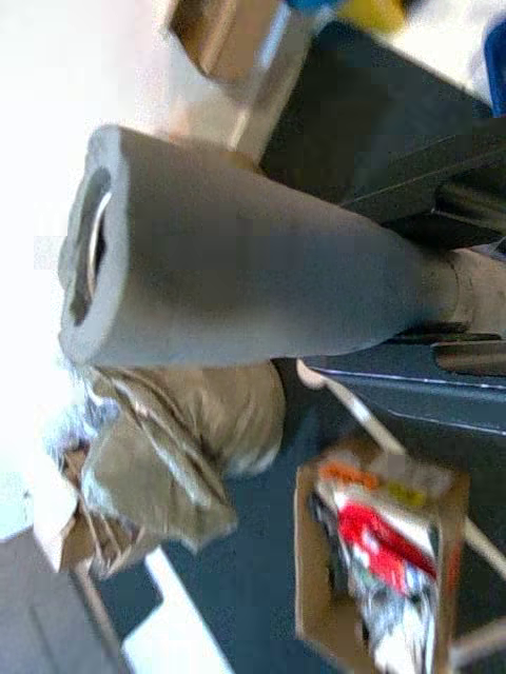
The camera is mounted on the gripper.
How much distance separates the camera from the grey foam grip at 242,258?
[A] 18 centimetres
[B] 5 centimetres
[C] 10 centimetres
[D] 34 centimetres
[B] 5 centimetres
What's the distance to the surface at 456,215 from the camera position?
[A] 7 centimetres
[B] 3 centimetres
[A] 7 centimetres
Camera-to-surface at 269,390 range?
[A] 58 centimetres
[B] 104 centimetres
[B] 104 centimetres
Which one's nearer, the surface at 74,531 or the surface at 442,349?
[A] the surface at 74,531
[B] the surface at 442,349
[B] the surface at 442,349
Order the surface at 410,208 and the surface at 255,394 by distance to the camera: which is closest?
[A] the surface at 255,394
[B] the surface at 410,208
[B] the surface at 410,208
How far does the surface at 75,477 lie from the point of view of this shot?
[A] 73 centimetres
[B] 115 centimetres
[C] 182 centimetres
[B] 115 centimetres
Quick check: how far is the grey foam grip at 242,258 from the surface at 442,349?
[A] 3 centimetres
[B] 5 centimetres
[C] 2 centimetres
[A] 3 centimetres
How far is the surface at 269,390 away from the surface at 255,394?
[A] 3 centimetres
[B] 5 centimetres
[B] 5 centimetres
